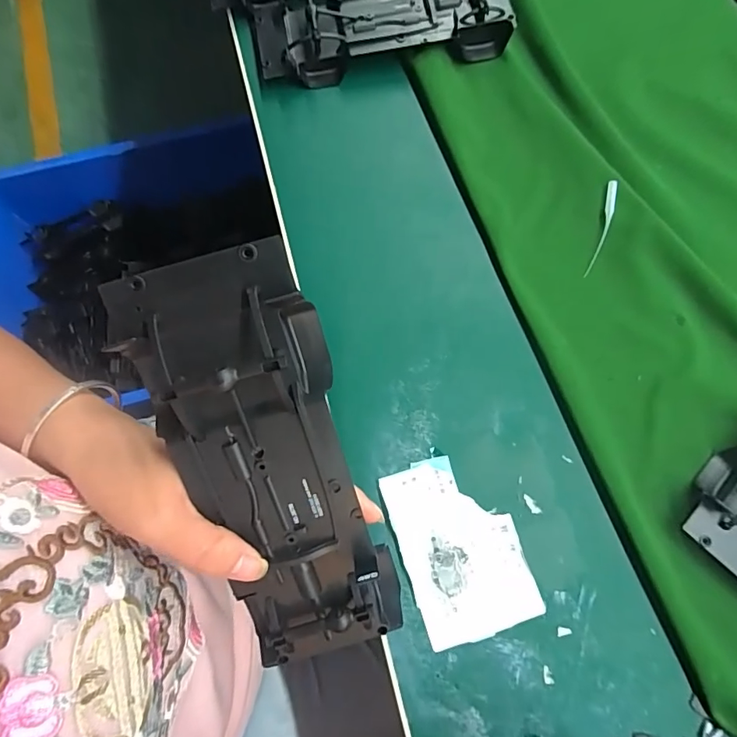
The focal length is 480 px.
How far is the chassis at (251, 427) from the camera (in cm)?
20.3
